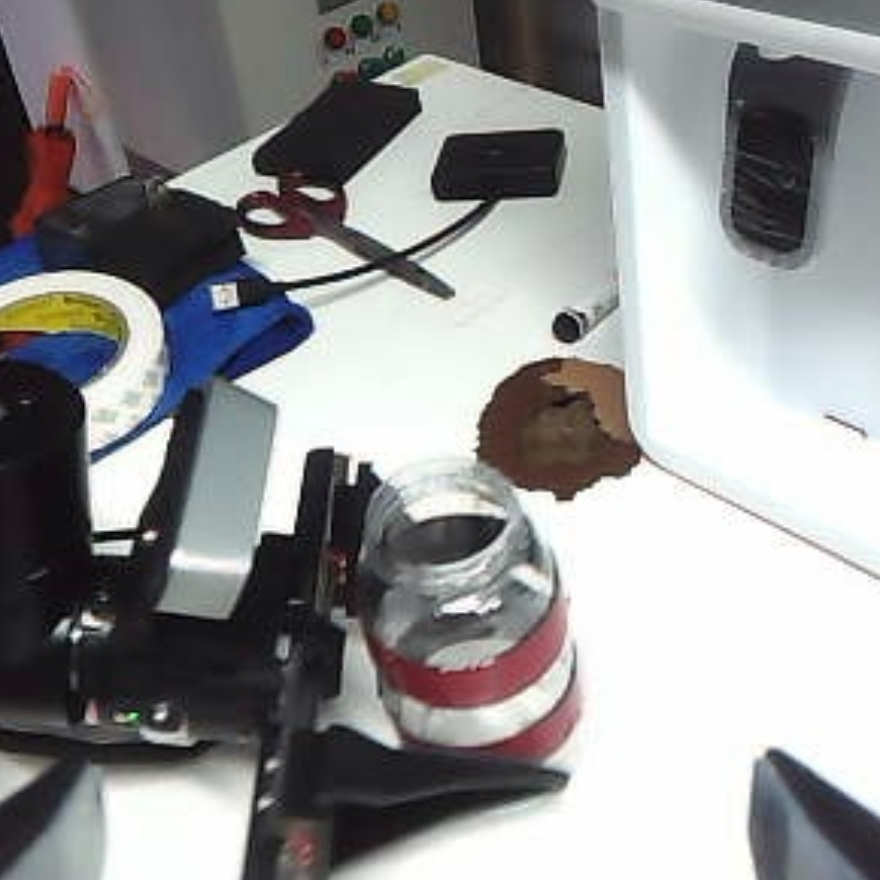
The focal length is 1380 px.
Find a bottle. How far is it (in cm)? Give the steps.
Location: (465, 626)
Endpoints: (435, 464), (489, 750)
Span in pixels = √((489 − 435)² + (750 − 464)²) = 291 px
Real span ≈ 9.6 cm
Distance from the camera = focal length × real span / span in pixels = 1380 × 9.6 / 291 = 45.5 cm
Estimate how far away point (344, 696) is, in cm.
52.3
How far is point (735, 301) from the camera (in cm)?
55.6
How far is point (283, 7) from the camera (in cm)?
194.4
